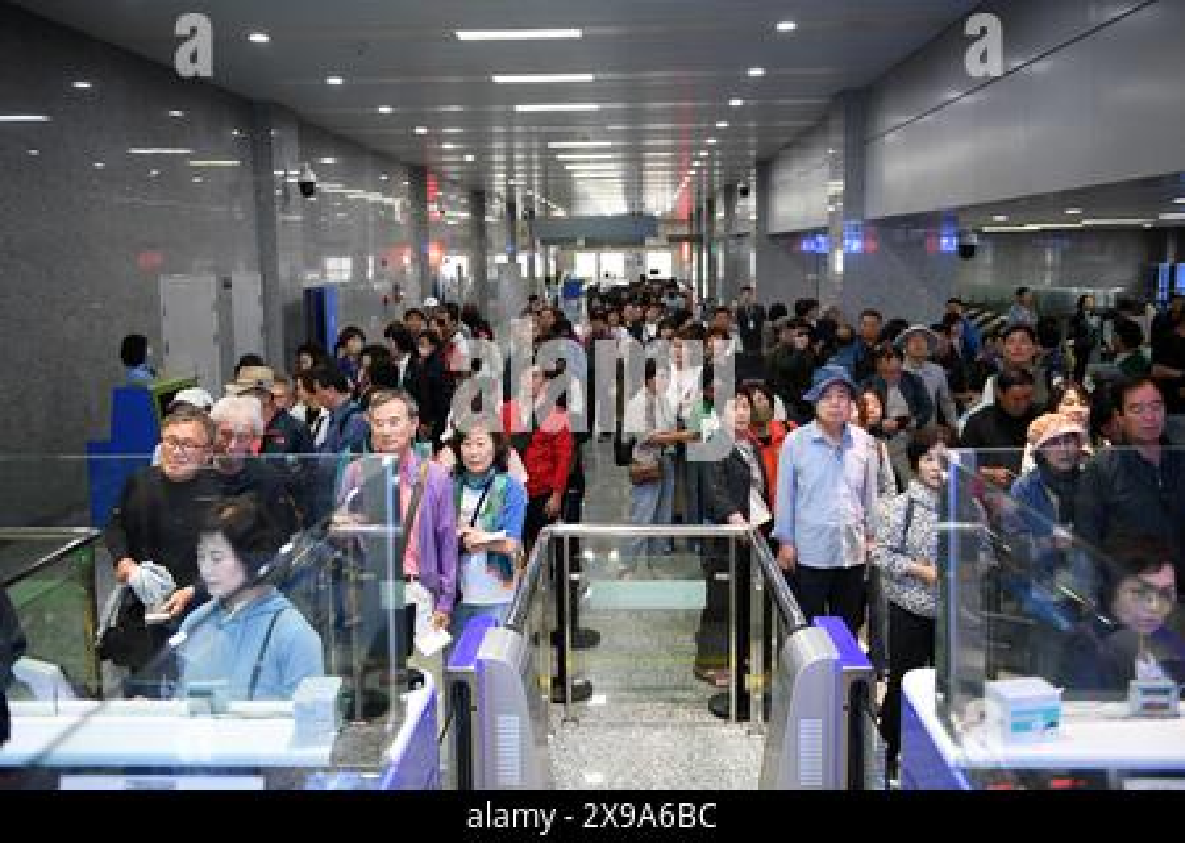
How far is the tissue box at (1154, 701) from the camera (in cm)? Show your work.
Edge pixels: (1127, 699), (1180, 699)
Real span ≈ 12.7 cm
Span in the image = 1180 - 1127 = 53 px
Focal length ≈ 1100 px
Depth = focal length × real span / span in the image = 1100 × 12.7 / 53 = 263.6 cm
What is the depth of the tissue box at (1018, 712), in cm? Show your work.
Edge pixels: (984, 708), (1062, 708)
Real span ≈ 17.6 cm
Span in the image = 1062 - 984 = 78 px
Depth = focal length × real span / span in the image = 1100 × 17.6 / 78 = 248.2 cm
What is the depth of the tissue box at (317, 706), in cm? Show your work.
Edge pixels: (317, 676), (317, 743)
Real span ≈ 15.8 cm
Span in the image = 743 - 676 = 67 px
Depth = focal length × real span / span in the image = 1100 × 15.8 / 67 = 259.4 cm
